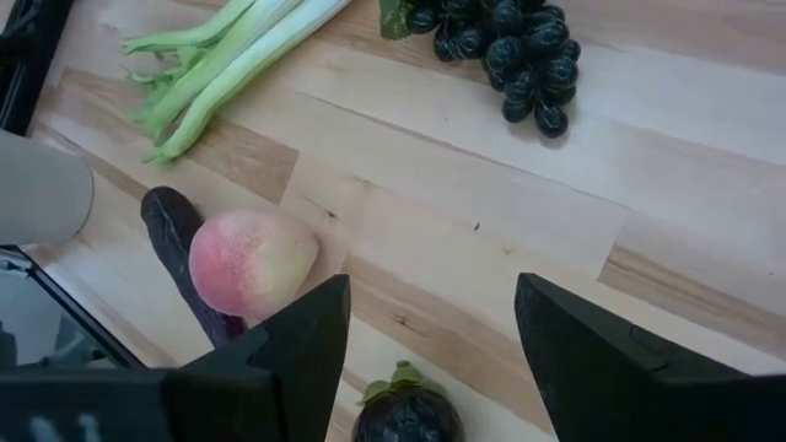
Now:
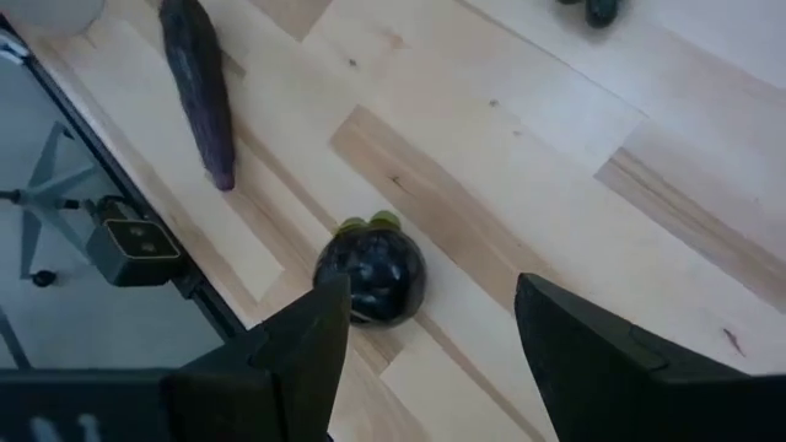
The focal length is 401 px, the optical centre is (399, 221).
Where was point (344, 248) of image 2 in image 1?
[376, 421]
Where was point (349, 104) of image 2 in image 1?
[339, 256]
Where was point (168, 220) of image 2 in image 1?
hidden
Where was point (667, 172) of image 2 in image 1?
[669, 261]
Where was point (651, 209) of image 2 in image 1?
[666, 302]
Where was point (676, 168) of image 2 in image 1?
[676, 256]
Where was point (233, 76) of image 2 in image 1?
hidden
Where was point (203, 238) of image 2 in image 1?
hidden
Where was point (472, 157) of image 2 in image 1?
[472, 285]
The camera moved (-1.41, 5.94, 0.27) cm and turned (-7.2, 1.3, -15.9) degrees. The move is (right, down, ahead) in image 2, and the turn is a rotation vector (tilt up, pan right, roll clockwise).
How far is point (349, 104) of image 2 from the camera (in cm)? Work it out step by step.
Match in image 1: (339, 256)
Lens distortion: small
Corrected for the turn = (339, 256) rotated by (7.2, -1.3, 15.9) degrees = (329, 187)
Disparity in y = 187 - 104 = 83 px
Pixels from centre = 187 - 221 = -34 px
Depth = (focal length × move down - pixels from centre × move ahead) / disparity = (401 × 5.94 - (-34) × 0.27) / 83 = (2381.94 - (-9.18)) / 83 = 2391.12 / 83 = 28.8 cm
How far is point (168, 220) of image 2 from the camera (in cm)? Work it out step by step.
Match in image 1: hidden, so can't triangulate
Depth ≈ 33.6 cm
